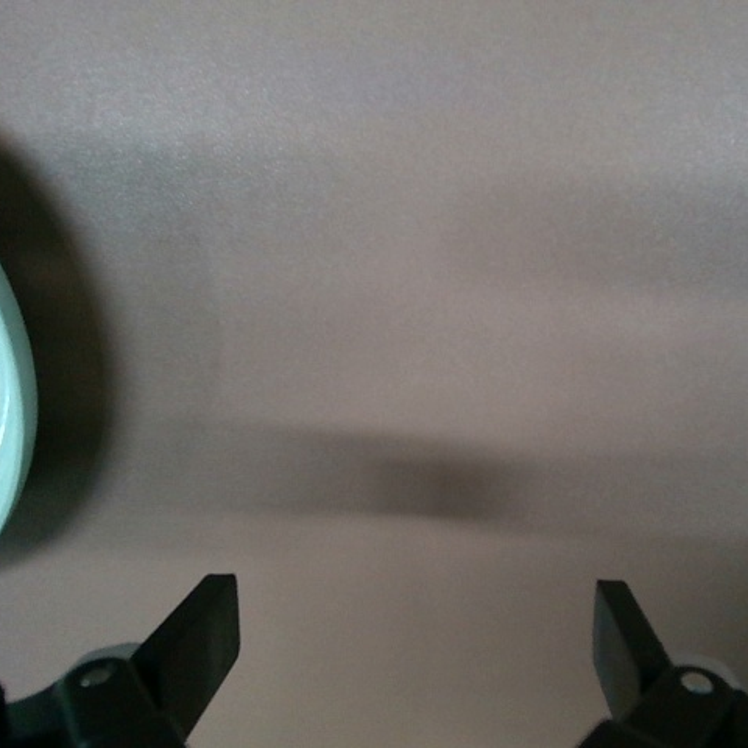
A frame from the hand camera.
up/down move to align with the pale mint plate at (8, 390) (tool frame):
5.8 centimeters up.
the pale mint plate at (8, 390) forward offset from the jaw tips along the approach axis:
1.9 centimeters.
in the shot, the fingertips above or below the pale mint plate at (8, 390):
Below.
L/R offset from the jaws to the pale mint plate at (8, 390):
12.3 centimeters to the left.
